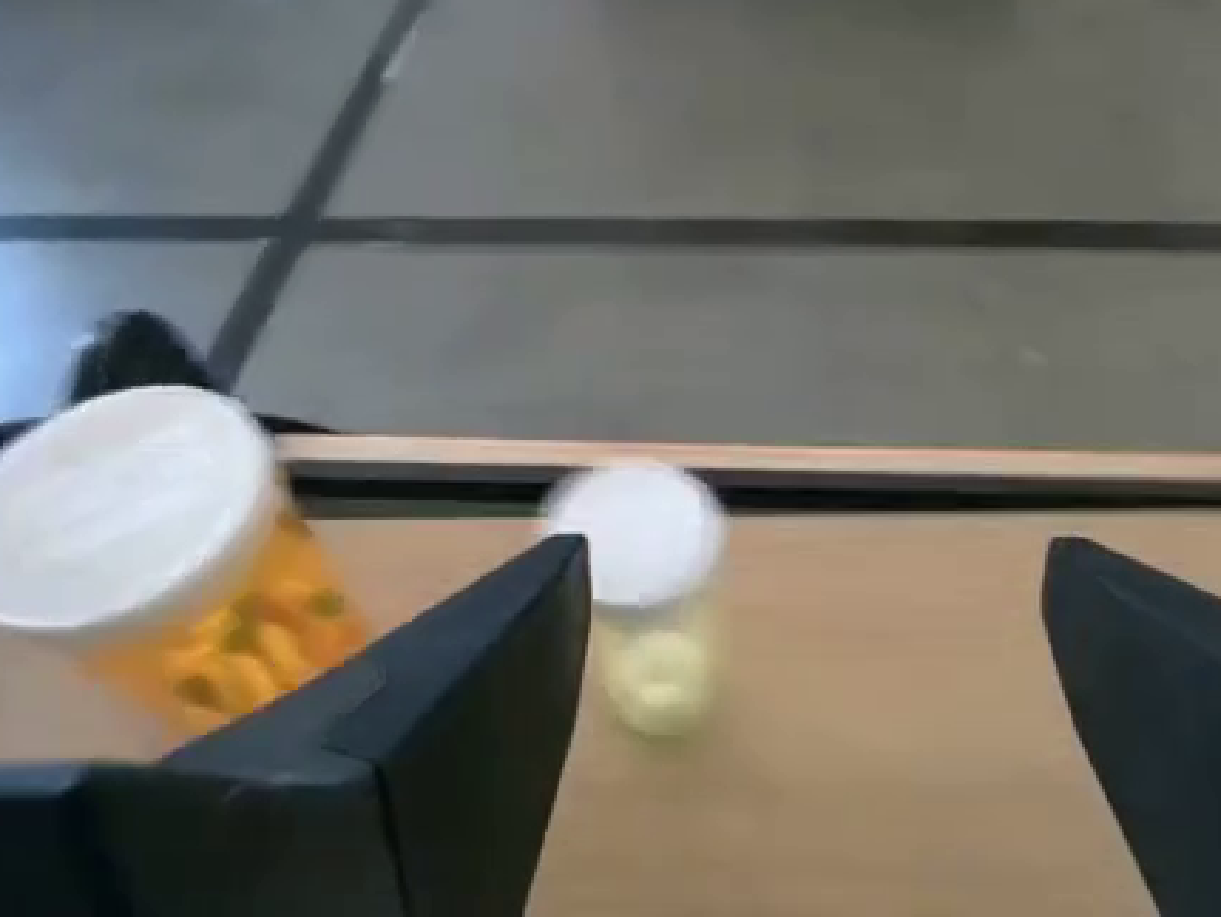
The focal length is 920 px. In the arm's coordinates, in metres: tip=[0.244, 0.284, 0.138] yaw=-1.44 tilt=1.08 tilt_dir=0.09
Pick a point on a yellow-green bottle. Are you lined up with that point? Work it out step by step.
Yellow-green bottle: at (640, 586)
Spot straight below the gripper: (765, 817)
Error right in the picture ≈ -0.023 m
Error up in the picture ≈ 0.014 m
Picture right, in the arm's axes = (cos(yaw), sin(yaw)) = (cos(-1.44), sin(-1.44)) = (0.130, -0.991)
Picture up, in the arm's axes = (-sin(yaw), cos(yaw)) = (0.991, 0.130)
Move = error right × picture right + error up × picture up = -0.023 × (0.130, -0.991) + 0.014 × (0.991, 0.130) = (0.011, 0.025) m
Target = tip + move = (0.244, 0.284) + (0.011, 0.025) = (0.255, 0.309) m
Distance to move = √(0.011² + 0.025²) = 0.027 m
Lined up (within 0.02 m)? 0.027 ≥ 0.02, so no
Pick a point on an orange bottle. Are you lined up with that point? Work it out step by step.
Orange bottle: at (157, 555)
Spot straight below the gripper: (765, 817)
Error right in the picture ≈ -0.092 m
Error up in the picture ≈ 0.014 m
Picture right, in the arm's axes = (cos(yaw), sin(yaw)) = (cos(-1.44), sin(-1.44)) = (0.130, -0.991)
Picture up, in the arm's axes = (-sin(yaw), cos(yaw)) = (0.991, 0.130)
Move = error right × picture right + error up × picture up = -0.092 × (0.130, -0.991) + 0.014 × (0.991, 0.130) = (0.002, 0.093) m
Target = tip + move = (0.244, 0.284) + (0.002, 0.093) = (0.246, 0.377) m
Distance to move = √(0.002² + 0.093²) = 0.093 m
Lined up (within 0.02 m)? 0.093 ≥ 0.02, so no
